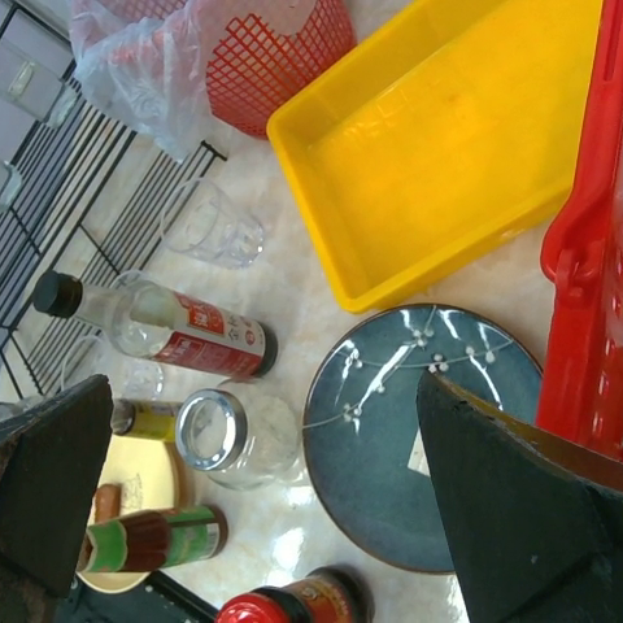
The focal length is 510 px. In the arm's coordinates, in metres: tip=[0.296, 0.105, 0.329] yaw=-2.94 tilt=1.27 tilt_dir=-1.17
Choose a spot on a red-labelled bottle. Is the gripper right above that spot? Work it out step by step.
Red-labelled bottle: at (332, 596)
Where the gripper would land: (489, 452)
Offset right in the image ~ -0.117 m
Offset up in the image ~ -0.106 m
Image right, in the arm's axes = (cos(yaw), sin(yaw)) = (cos(-2.94), sin(-2.94)) = (-0.980, -0.200)
Image up, in the arm's axes = (-sin(yaw), cos(yaw)) = (0.200, -0.980)
Move = offset right * image right + offset up * image up = -0.117 * (-0.980, -0.200) + (-0.106) * (0.200, -0.980) = (0.093, 0.127) m
New position = tip + move = (0.296, 0.105) + (0.093, 0.127) = (0.389, 0.232) m
Length of the move = sqrt(0.093**2 + 0.127**2) = 0.157 m
Lined up (within 0.02 m)? 0.157 >= 0.02, so no
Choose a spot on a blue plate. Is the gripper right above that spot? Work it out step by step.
Blue plate: at (361, 412)
Where the gripper would land: (489, 452)
Offset right in the image ~ -0.103 m
Offset up in the image ~ 0.039 m
Image right, in the arm's axes = (cos(yaw), sin(yaw)) = (cos(-2.94), sin(-2.94)) = (-0.980, -0.200)
Image up, in the arm's axes = (-sin(yaw), cos(yaw)) = (0.200, -0.980)
Move = offset right * image right + offset up * image up = -0.103 * (-0.980, -0.200) + 0.039 * (0.200, -0.980) = (0.109, -0.018) m
New position = tip + move = (0.296, 0.105) + (0.109, -0.018) = (0.405, 0.087) m
Length of the move = sqrt(0.109**2 + (-0.018)**2) = 0.110 m
Lined up (within 0.02 m)? 0.110 >= 0.02, so no
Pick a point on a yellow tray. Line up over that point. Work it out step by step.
Yellow tray: at (430, 148)
Where the gripper would land: (489, 452)
Offset right in the image ~ -0.013 m
Offset up in the image ~ 0.285 m
Image right, in the arm's axes = (cos(yaw), sin(yaw)) = (cos(-2.94), sin(-2.94)) = (-0.980, -0.200)
Image up, in the arm's axes = (-sin(yaw), cos(yaw)) = (0.200, -0.980)
Move = offset right * image right + offset up * image up = -0.013 * (-0.980, -0.200) + 0.285 * (0.200, -0.980) = (0.070, -0.277) m
New position = tip + move = (0.296, 0.105) + (0.070, -0.277) = (0.366, -0.172) m
Length of the move = sqrt(0.070**2 + (-0.277)**2) = 0.286 m
Lined up already (within 0.02 m)? 0.286 >= 0.02, so no
